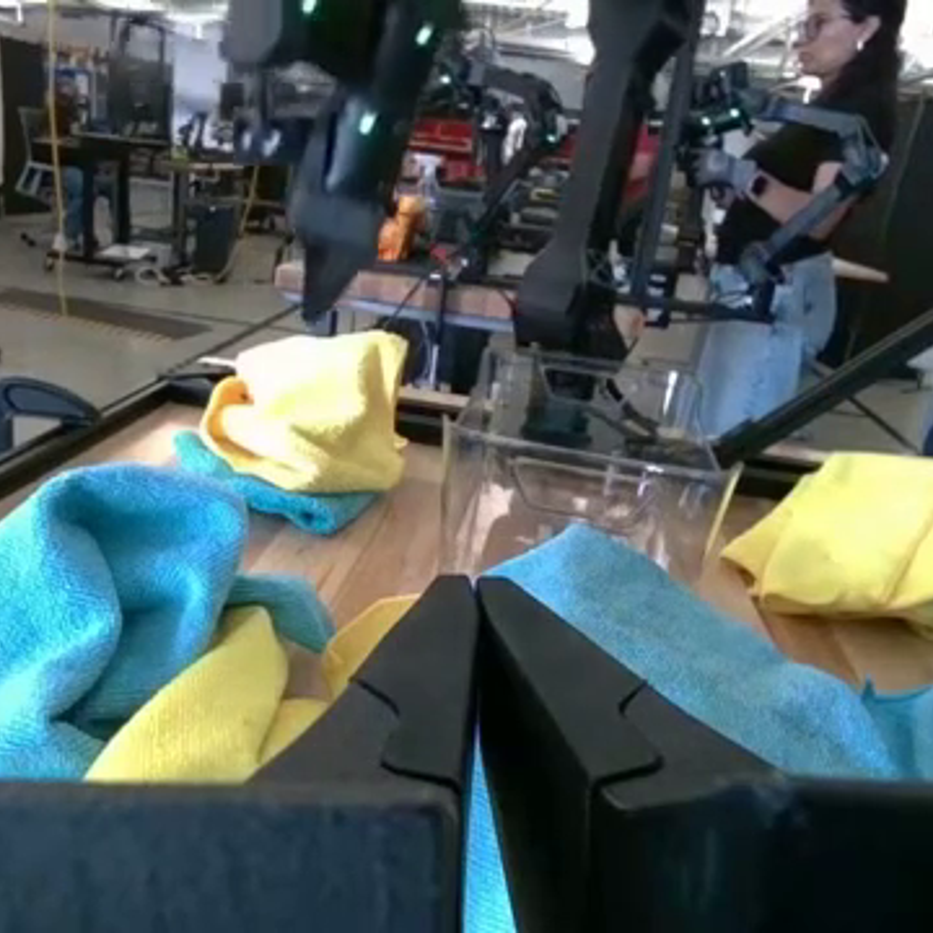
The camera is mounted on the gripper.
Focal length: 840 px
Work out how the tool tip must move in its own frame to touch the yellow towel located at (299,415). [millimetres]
Left 80 mm / down 96 mm / forward 431 mm

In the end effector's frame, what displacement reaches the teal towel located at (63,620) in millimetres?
Left 130 mm / down 93 mm / forward 161 mm

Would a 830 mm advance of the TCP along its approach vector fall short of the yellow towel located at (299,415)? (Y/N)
N

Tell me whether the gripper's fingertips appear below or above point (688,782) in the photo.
Above

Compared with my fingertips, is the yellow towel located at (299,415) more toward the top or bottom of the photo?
Top

